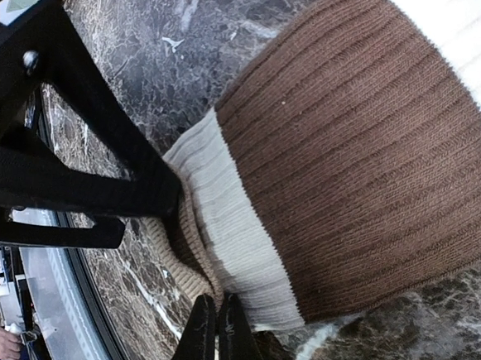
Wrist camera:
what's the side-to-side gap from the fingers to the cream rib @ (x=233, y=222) 0.5 cm right
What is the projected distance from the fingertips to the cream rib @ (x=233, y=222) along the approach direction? about 0.9 cm
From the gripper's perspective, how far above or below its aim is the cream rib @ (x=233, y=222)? 3.3 cm up
